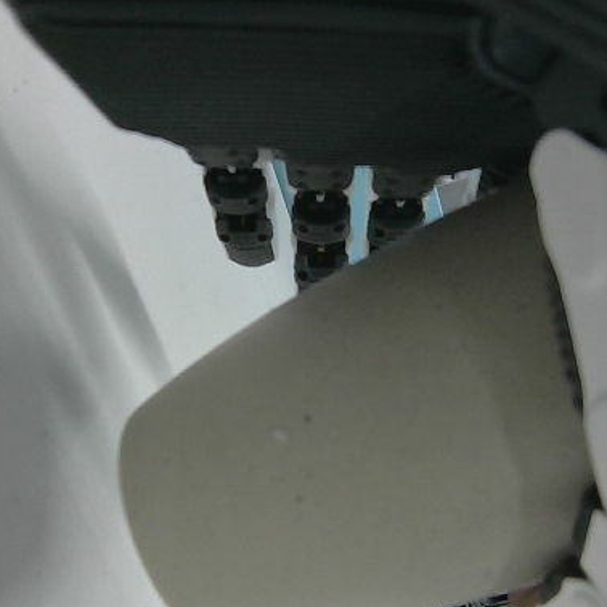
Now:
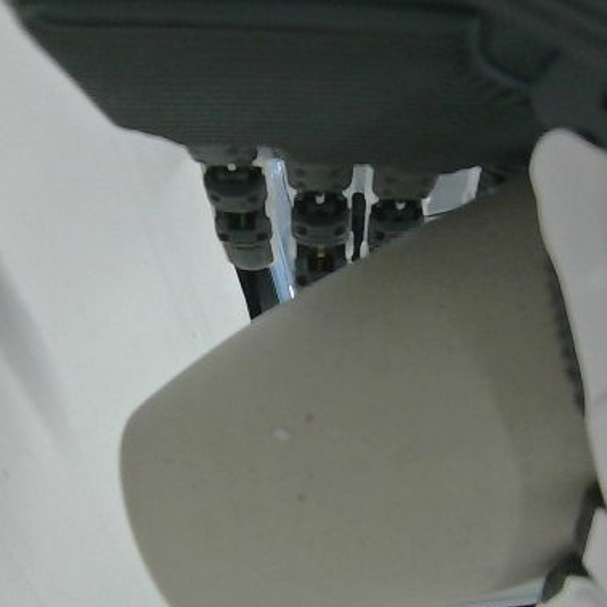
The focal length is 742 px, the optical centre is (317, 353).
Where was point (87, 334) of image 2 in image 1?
hidden
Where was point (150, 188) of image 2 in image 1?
hidden
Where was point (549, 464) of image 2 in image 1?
moved
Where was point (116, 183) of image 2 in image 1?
hidden
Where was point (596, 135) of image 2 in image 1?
on the gripper
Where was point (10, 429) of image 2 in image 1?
out of view
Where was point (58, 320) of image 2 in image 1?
hidden
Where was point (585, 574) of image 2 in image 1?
on the gripper
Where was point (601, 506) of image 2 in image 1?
on the gripper
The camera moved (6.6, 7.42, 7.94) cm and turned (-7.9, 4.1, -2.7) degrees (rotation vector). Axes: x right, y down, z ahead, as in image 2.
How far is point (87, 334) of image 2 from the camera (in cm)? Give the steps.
Same point in image 1: hidden, so can't triangulate
Depth ≈ 33.8 cm
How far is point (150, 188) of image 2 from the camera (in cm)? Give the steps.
Same point in image 1: hidden, so can't triangulate
Depth ≈ 45.4 cm
